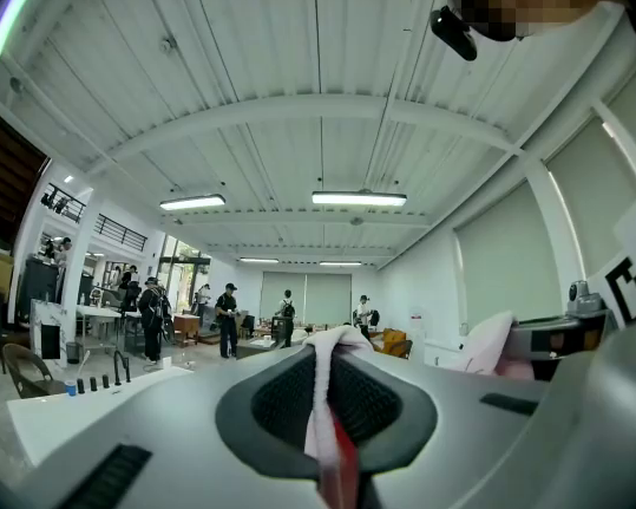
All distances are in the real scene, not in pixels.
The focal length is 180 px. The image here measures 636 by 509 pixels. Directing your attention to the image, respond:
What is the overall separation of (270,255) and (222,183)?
243.9cm

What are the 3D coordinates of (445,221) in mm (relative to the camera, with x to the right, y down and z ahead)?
(2349, -613, 2864)

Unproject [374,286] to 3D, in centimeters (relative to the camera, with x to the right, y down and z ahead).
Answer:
(152.9, 86.4, 466.3)

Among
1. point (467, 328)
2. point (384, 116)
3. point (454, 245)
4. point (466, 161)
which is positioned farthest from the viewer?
point (454, 245)

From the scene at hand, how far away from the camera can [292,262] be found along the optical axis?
483.0 cm

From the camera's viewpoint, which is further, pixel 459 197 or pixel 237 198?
pixel 237 198

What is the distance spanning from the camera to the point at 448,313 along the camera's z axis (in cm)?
258.9

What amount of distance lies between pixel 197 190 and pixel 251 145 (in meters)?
1.441

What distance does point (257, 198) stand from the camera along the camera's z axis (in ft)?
9.127

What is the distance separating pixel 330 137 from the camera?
1658mm

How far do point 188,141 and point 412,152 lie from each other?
8.438 feet

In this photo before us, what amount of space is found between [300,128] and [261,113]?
17.93 inches

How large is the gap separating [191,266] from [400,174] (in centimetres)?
543.4

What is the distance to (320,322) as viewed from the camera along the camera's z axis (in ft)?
14.121

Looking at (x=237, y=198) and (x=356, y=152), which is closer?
(x=356, y=152)

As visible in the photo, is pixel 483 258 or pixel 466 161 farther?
pixel 483 258

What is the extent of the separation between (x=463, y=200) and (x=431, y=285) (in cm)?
178.6

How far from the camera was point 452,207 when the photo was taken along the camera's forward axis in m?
2.308

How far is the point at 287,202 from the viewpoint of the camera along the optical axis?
2880mm

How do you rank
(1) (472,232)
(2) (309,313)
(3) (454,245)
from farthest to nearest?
1. (2) (309,313)
2. (3) (454,245)
3. (1) (472,232)

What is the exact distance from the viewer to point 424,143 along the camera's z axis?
1577 mm

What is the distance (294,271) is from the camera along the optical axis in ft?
15.472

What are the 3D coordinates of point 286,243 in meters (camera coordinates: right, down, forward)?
(-0.836, -0.279, 4.644)
